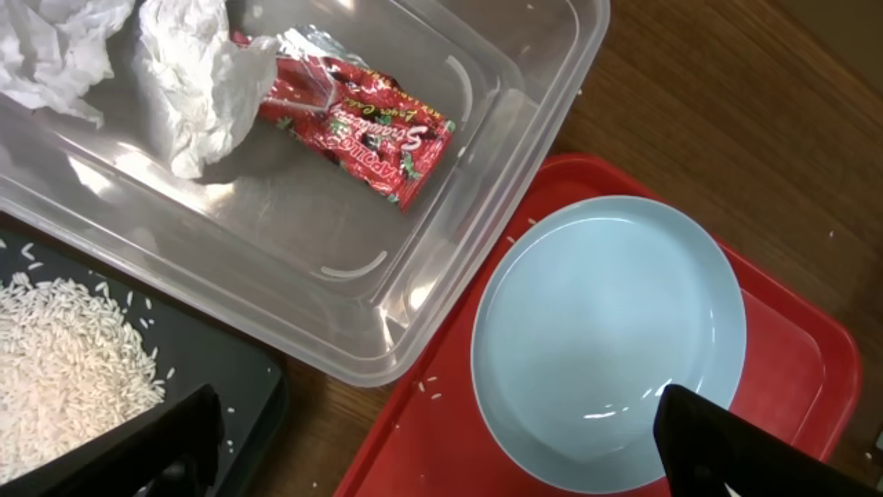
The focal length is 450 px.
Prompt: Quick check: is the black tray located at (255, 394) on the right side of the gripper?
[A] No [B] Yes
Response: A

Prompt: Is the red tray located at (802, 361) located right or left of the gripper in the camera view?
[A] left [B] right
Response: B

